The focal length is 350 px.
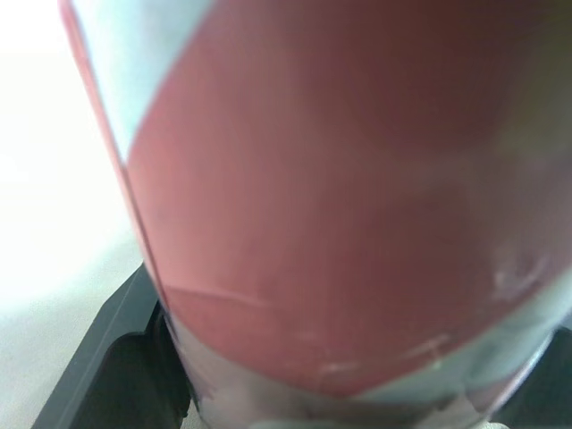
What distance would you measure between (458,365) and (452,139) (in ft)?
0.124

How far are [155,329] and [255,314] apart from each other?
23 millimetres

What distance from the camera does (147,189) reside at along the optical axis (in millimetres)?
59

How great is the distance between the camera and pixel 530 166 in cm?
7.4

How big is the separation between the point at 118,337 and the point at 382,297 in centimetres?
4.5

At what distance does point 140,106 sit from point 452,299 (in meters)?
0.061

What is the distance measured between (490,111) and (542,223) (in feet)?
0.117

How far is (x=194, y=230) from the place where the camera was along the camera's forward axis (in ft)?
0.183

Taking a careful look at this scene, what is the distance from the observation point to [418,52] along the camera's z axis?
5.1 cm

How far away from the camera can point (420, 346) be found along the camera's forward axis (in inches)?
2.19

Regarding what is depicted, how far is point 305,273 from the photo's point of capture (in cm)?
5.2

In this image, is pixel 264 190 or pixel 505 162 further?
pixel 505 162

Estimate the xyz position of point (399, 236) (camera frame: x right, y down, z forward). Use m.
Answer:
(0.017, 0.003, 0.053)

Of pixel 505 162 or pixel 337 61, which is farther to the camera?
pixel 505 162

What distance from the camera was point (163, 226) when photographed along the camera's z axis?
0.059 meters

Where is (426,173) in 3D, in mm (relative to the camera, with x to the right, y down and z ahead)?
(23, -7, 57)

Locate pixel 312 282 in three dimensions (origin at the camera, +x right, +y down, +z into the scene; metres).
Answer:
(0.004, 0.010, 0.052)

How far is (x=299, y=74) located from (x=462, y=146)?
0.031 m

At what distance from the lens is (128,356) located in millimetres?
62

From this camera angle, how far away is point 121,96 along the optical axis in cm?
6.7
